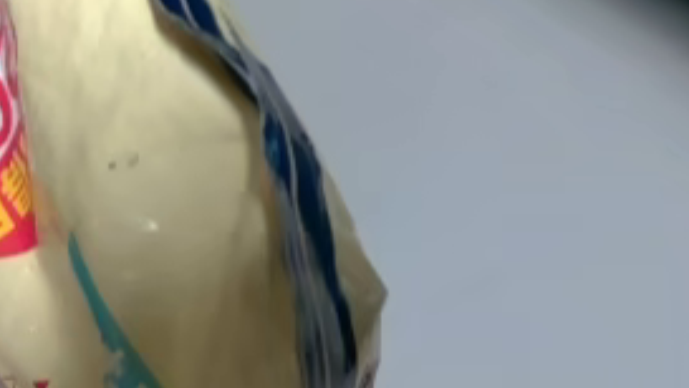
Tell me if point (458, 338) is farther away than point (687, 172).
Yes.
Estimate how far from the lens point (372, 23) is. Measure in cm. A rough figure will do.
Approx. 56 cm.
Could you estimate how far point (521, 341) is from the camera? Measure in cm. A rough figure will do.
Approx. 59 cm.
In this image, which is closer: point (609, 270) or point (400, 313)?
Point (609, 270).
